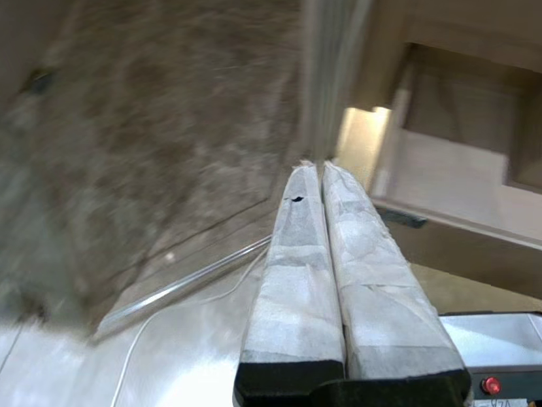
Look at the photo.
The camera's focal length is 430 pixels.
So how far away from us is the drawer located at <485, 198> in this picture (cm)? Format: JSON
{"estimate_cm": 82.0}
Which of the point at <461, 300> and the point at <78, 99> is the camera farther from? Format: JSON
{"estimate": "point at <78, 99>"}
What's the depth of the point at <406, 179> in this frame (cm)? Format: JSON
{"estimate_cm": 83.7}
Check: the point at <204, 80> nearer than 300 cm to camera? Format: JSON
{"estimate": true}
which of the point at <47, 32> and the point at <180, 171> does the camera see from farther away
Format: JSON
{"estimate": "point at <47, 32>"}
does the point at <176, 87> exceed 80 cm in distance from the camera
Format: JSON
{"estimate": true}
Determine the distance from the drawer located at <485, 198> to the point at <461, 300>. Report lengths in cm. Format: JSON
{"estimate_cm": 28.8}
